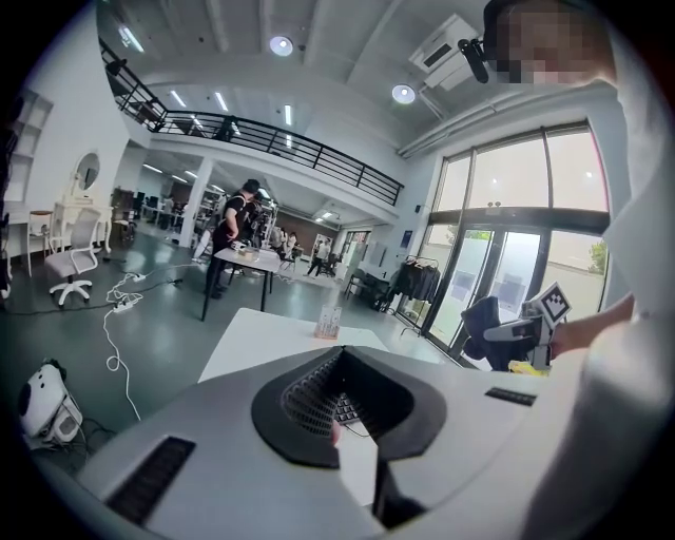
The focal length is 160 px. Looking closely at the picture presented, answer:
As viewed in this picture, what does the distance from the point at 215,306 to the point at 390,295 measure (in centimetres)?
335.1

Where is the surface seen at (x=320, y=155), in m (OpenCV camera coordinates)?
(-0.501, -3.001, 3.781)

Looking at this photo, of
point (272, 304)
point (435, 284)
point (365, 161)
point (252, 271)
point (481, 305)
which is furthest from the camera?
point (365, 161)

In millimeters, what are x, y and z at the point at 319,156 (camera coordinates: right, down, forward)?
(-523, -2938, 3746)

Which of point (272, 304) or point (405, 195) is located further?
point (405, 195)

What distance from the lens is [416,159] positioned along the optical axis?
4.166 metres

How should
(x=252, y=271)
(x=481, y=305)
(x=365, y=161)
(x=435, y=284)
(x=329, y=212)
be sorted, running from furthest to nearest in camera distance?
(x=329, y=212)
(x=365, y=161)
(x=252, y=271)
(x=435, y=284)
(x=481, y=305)

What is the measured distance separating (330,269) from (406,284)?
11.169 feet

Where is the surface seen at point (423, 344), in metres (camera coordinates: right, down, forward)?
(1.560, 1.440, 2.553)

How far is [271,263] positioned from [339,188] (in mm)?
2949

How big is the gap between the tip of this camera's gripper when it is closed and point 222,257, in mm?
1638

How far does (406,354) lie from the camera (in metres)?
2.052

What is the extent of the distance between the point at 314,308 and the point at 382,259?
2669mm

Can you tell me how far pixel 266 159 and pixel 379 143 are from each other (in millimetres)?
3395

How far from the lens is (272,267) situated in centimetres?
163.0

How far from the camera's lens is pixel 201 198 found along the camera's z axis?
3.191 meters

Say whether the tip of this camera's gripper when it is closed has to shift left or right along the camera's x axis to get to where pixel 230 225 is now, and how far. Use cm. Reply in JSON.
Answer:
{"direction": "left", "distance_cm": 126.6}

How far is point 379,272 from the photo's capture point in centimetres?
424.4

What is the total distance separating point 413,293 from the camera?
2811 millimetres

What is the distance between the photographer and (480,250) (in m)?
2.275

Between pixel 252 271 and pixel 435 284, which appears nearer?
pixel 435 284

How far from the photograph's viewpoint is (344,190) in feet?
12.658

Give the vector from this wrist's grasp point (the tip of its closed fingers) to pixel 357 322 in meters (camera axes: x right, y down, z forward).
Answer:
(0.325, 0.962, 2.666)

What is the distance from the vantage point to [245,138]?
10.626 ft

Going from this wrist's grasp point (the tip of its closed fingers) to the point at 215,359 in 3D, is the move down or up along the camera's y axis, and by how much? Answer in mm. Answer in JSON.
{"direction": "down", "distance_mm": 206}

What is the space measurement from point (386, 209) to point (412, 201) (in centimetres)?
75.3

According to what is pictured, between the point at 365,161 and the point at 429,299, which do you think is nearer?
the point at 429,299
